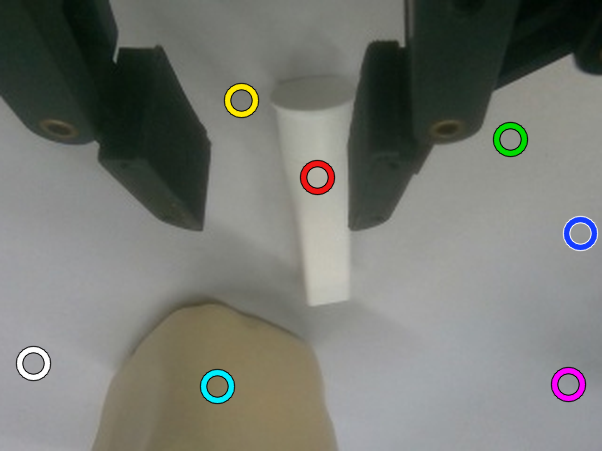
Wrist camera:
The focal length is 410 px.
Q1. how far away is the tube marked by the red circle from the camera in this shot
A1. around 13 centimeters

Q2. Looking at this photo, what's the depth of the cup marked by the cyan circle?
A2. around 15 centimeters

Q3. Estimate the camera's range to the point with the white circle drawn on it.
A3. around 20 centimeters

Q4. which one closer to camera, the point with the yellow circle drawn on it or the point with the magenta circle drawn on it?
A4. the point with the yellow circle drawn on it

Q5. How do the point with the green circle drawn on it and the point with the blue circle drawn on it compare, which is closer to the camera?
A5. the point with the green circle drawn on it

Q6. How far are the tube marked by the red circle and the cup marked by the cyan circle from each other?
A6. around 8 centimeters

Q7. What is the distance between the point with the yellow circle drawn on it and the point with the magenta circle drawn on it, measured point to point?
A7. around 30 centimeters

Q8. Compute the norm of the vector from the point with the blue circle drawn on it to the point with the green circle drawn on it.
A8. around 8 centimeters

